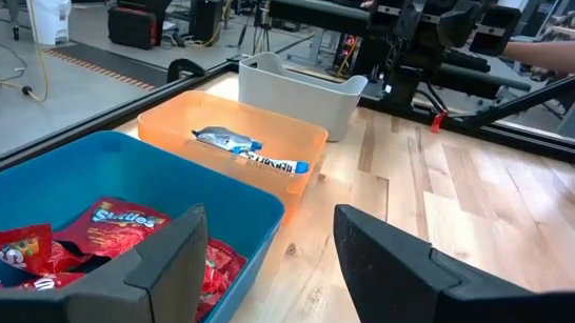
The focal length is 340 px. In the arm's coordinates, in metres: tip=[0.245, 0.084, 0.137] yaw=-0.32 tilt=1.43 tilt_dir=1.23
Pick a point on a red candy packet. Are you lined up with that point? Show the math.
Red candy packet: pixel (117, 223)
Where the gripper would land if lowered vertically: below the picture
Error right in the picture ≈ -0.095 m
Error up in the picture ≈ 0.133 m
Picture right, in the arm's axes = (cos(yaw), sin(yaw)) = (cos(-0.32), sin(-0.32)) = (0.949, -0.315)
Picture up, in the arm's axes = (-sin(yaw), cos(yaw)) = (0.315, 0.949)
Move = error right × picture right + error up × picture up = -0.095 × (0.949, -0.315) + 0.133 × (0.315, 0.949) = (-0.048, 0.156) m
Target = tip + move = (0.245, 0.084) + (-0.048, 0.156) = (0.197, 0.240) m
Length of the move = √((-0.048)² + 0.156²) = 0.163 m
Lined up (within 0.02 m)? 0.163 ≥ 0.02, so no
